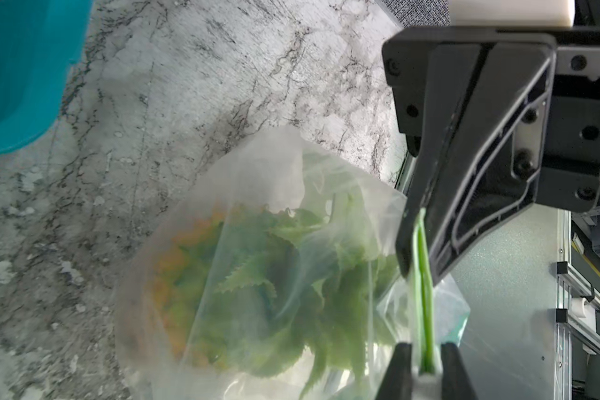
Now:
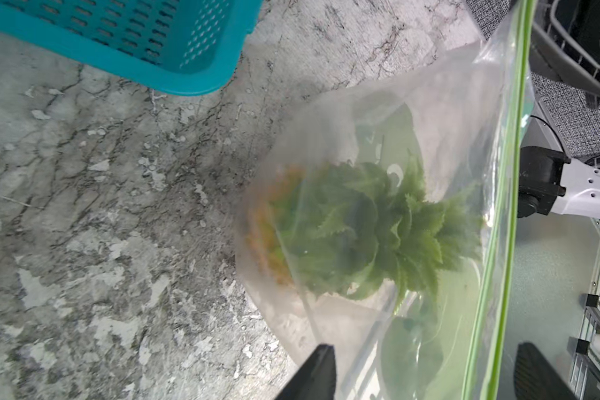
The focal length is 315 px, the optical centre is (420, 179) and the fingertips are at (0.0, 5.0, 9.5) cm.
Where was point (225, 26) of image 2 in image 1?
[31, 56]
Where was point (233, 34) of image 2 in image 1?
[47, 66]
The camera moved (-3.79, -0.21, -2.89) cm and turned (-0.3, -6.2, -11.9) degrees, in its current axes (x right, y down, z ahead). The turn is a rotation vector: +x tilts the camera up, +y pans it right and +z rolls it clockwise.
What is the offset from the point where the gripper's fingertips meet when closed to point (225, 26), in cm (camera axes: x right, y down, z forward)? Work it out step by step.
Match in image 1: (31, 56)
Lens distortion: small
Without the rotation = (31, 56) rotated by (0.3, 6.2, 11.9) degrees = (135, 2)
Shift in x = 135 - 225 = -90 px
Pixels from centre = 135 - 420 = -285 px
Depth = (focal length × move right - pixels from centre × move ahead) / shift = (315 × (-3.79) - (-285) × (-2.89)) / (-90) = (-1193.85 - 823.65) / (-90) = -2017.5 / (-90) = 22.4 cm
Right of the camera ≈ -13.9 cm
Down from the camera ≈ -10.2 cm
From the fingertips = (right, down, depth) - fingertips = (-13.9, -10.2, 22.4) - (0.0, 5.0, 9.5) = (-13.9, -15.2, 12.9) cm
Is that point where the fingertips would close? no
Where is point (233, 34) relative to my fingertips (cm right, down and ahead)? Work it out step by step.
Match in image 1: (47, 66)
Lens distortion: small
Without the rotation = (47, 66) rotated by (0.3, 6.2, 11.9) degrees = (146, 13)
Shift in x = 146 - 233 = -87 px
Pixels from centre = 146 - 420 = -274 px
Depth = (focal length × move right - pixels from centre × move ahead) / shift = (315 × (-3.79) - (-274) × (-2.89)) / (-87) = (-1193.85 - 791.86) / (-87) = -1985.71 / (-87) = 22.8 cm
Right of the camera ≈ -13.6 cm
Down from the camera ≈ -9.9 cm
From the fingertips = (right, down, depth) - fingertips = (-13.6, -9.9, 22.8) - (0.0, 5.0, 9.5) = (-13.6, -14.9, 13.3) cm
Is that point where the fingertips would close? no
